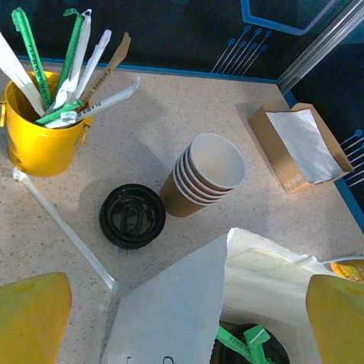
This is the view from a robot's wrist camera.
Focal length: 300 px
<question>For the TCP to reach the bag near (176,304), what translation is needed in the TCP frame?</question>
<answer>0.3 in left, 4.2 in down and 3.4 in forward to get there.</answer>
